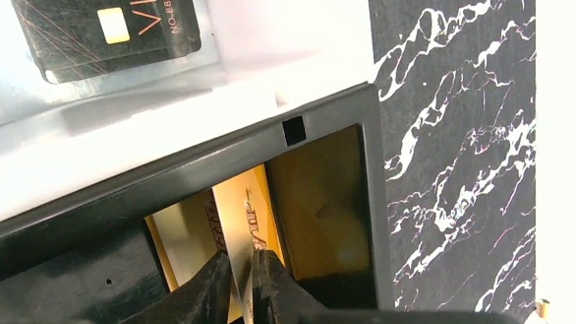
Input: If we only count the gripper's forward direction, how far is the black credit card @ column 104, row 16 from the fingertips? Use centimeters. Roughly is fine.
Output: It's 6 centimeters.
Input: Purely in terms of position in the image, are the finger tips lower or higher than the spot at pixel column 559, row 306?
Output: The finger tips are higher in the image.
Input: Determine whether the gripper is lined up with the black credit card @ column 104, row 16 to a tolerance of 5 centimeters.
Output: no
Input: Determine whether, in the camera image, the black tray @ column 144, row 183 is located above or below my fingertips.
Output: In the camera image, the black tray @ column 144, row 183 is above the fingertips.
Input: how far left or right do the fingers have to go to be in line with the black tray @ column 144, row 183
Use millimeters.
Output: 18 millimeters to the left or so.
